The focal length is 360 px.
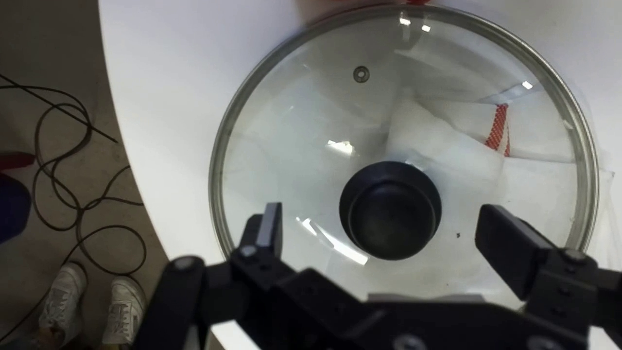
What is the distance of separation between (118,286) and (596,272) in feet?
3.97

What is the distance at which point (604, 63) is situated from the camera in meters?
0.23

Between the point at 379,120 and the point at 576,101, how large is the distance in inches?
4.87

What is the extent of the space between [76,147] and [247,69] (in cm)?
103.8

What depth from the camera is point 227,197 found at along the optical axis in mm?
273

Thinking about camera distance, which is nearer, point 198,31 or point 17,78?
point 198,31

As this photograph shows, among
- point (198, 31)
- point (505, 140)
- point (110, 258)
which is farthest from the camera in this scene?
point (110, 258)

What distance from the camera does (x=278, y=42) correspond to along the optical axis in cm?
24.9

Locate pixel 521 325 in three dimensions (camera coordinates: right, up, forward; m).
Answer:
(0.047, -0.034, 0.081)

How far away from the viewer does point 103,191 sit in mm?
1079

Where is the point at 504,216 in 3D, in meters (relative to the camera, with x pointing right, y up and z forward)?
(0.079, -0.017, 0.146)

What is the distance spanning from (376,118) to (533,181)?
10.8cm

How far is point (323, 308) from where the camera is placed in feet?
0.28

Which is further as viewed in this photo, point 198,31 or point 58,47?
point 58,47

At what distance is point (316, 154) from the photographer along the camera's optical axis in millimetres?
257

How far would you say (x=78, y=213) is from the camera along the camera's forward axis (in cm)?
110.0

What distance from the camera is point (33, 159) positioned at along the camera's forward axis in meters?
1.08

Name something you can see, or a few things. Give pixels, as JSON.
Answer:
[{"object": "glass lid", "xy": [286, 127]}]
